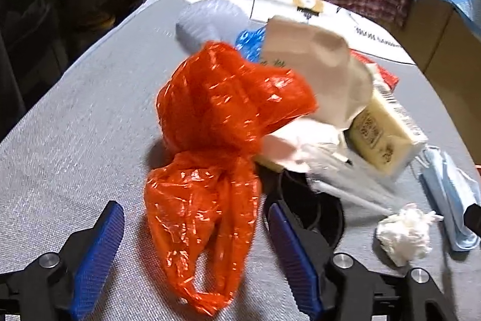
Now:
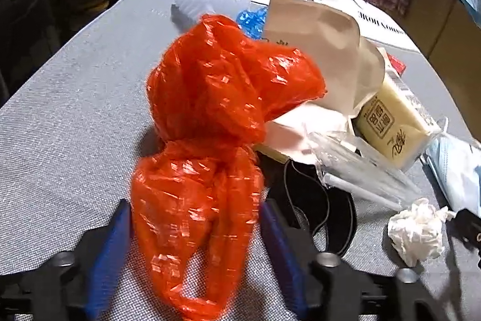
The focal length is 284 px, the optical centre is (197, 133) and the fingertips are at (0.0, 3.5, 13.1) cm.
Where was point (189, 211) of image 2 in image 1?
[196, 213]
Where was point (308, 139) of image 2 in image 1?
[301, 150]
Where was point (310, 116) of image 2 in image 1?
[303, 129]
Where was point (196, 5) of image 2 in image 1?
[198, 26]
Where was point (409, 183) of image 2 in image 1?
[398, 190]
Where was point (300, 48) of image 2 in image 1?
[293, 69]
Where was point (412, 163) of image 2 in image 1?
[401, 170]
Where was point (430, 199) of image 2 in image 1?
[418, 204]
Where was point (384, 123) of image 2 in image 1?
[374, 134]
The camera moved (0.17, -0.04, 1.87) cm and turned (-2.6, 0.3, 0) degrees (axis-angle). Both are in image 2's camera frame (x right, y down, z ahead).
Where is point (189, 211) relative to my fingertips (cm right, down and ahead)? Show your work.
In image 1: (196, 213)
Lens distortion: small
Without the rotation = (196, 213) rotated by (2.6, -0.3, 0) degrees = (195, 199)
Shift in y = 199 − 211 = -12 px
Pixels from centre = 199 − 133 = 66 px
Depth = (focal length × move down − pixels from centre × move ahead) ÷ shift = (284 × (-0.04) − 66 × 1.87) ÷ (-12) = (-11.36 − 123.42) ÷ (-12) = -134.78 ÷ (-12) = 11.2 cm
Right of the camera = (x − centre x) × depth ÷ focal length = (189 − 197) × 11.2 ÷ 284 = -0.3 cm
Down from the camera = (y − centre y) × depth ÷ focal length = (211 − 133) × 11.2 ÷ 284 = 3.1 cm
Offset = (right, down, depth) − fingertips = (-0.3, 3.1, 11.2) − (0.0, 3.5, 13.1) = (-0.3, -0.4, -1.9) cm
Between the fingers? yes
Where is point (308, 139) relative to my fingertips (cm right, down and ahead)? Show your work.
In image 1: (301, 150)
Lens distortion: small
Without the rotation = (301, 150) rotated by (2.6, -0.3, 0) degrees = (299, 137)
Shift in x = 299 − 308 = -9 px, too small to triangulate
Estimated depth ≈ 14.9 cm
Right of the camera ≈ 6.1 cm
Down from the camera ≈ 0.3 cm
Offset = (right, down, depth) − fingertips = (6.1, 0.3, 14.9) − (0.0, 3.5, 13.1) = (6.1, -3.2, 1.8) cm
Between the fingers? no
